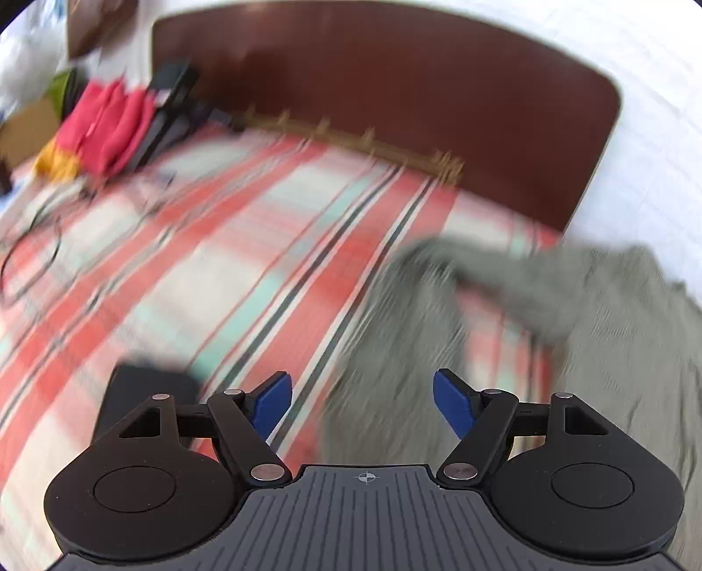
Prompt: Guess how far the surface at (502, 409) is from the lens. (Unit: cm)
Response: 9 centimeters.

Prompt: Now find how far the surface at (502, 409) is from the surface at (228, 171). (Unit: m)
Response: 0.42 meters.

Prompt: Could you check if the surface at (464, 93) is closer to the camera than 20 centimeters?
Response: No.

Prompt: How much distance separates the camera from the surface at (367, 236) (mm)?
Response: 319 millimeters.

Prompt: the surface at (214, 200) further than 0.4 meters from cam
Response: No.

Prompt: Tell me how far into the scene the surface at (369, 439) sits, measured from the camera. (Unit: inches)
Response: 7 inches.

